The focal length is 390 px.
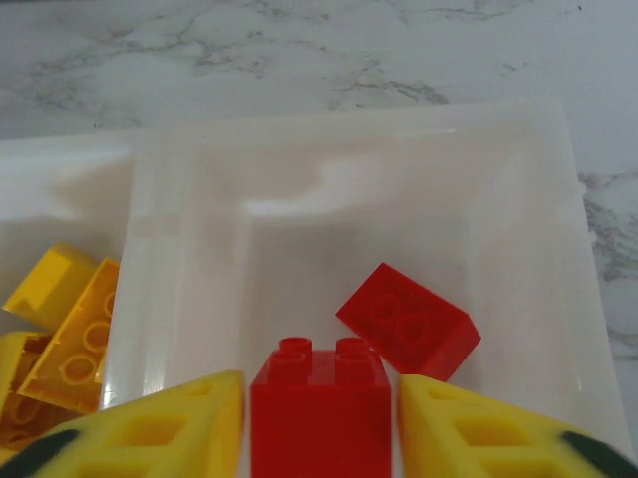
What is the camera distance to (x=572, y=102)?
196 mm

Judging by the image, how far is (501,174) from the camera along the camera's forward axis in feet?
0.417

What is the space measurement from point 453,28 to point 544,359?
18.9cm

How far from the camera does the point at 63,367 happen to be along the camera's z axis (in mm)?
165

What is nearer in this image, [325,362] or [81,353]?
[325,362]

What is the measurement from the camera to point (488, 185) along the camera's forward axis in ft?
0.450

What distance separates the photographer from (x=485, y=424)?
0.071m

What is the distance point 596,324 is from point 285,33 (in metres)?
0.218

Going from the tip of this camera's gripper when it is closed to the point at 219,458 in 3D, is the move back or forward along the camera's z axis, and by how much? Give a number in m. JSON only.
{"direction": "back", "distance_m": 0.023}

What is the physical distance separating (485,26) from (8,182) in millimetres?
241

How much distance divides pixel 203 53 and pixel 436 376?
0.220 metres

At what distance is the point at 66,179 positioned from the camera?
144 millimetres

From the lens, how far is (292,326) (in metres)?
0.180

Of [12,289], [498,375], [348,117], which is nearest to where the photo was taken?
[348,117]

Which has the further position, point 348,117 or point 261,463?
point 348,117

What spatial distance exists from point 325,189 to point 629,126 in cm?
15.7

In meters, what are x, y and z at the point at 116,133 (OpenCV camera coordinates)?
(-0.068, -0.036, 0.130)

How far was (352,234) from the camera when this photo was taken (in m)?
0.187

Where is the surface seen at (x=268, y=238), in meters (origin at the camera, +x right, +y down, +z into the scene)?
(-0.024, -0.002, 0.188)

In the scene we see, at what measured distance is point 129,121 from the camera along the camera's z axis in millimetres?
230

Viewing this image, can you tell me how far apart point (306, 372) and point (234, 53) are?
0.688 ft

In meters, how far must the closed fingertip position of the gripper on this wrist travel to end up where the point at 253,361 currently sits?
0.087

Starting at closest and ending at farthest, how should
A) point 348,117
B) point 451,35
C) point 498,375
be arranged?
point 348,117 < point 498,375 < point 451,35

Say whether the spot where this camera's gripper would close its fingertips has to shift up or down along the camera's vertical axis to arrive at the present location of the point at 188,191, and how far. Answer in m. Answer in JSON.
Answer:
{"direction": "up", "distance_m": 0.052}

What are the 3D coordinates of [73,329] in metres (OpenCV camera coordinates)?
(-0.106, 0.037, 0.168)

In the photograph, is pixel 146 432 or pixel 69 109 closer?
pixel 146 432

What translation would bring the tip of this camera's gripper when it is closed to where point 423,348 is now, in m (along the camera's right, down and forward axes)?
(0.037, 0.002, 0.047)
